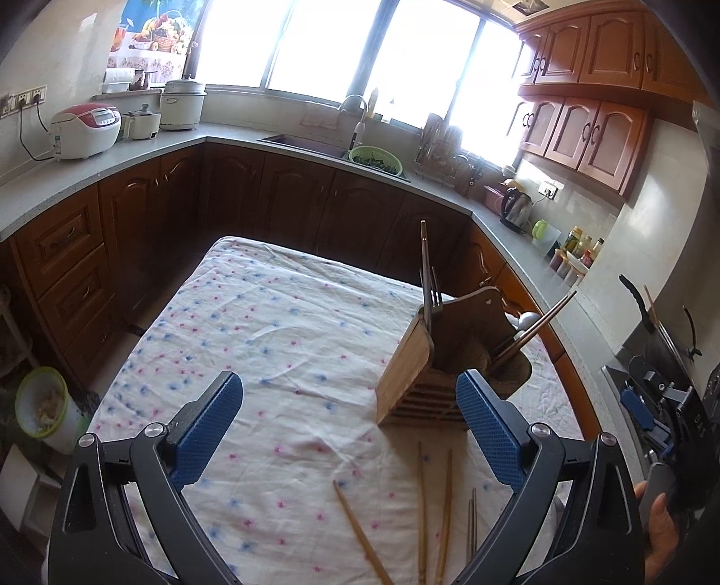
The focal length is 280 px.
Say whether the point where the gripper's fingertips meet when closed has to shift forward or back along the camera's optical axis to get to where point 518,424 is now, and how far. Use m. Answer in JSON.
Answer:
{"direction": "back", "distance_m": 0.061}

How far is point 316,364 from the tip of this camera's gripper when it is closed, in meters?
0.238

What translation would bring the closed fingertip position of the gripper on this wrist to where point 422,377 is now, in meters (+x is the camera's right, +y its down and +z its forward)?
(0.073, 0.044, 0.120)

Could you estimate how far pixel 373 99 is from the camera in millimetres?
1426

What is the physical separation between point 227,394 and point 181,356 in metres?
0.261

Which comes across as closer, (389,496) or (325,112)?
(389,496)

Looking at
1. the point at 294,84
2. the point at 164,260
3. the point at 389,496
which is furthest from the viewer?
the point at 294,84

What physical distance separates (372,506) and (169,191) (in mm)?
1347

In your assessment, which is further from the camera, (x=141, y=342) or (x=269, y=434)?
(x=141, y=342)

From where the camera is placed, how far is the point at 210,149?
1.158 meters

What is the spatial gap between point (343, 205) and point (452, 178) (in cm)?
77.0

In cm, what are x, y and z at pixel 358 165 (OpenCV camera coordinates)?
(5.8, -62.8, 124.6)

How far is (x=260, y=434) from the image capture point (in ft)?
0.850

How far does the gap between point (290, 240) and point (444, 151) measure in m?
1.064

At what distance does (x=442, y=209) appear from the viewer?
50.70 inches

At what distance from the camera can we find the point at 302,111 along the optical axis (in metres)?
1.501

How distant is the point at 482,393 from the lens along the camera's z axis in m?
0.090

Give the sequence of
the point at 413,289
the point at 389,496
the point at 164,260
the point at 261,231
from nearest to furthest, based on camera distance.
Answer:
the point at 389,496 < the point at 413,289 < the point at 164,260 < the point at 261,231

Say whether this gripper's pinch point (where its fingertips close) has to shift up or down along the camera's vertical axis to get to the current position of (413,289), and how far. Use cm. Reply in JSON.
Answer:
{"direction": "up", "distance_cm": 4.8}

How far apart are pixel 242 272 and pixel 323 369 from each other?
22.9 cm

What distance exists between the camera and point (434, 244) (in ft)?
4.598

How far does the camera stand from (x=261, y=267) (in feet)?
1.591

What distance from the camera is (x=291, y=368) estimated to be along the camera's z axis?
341 mm

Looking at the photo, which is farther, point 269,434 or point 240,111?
point 240,111

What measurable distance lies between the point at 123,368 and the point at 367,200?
124.5 centimetres

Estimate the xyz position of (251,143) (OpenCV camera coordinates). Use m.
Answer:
(-0.459, -0.737, 1.149)

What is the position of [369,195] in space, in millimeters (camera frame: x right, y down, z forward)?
(113, -482, 1289)
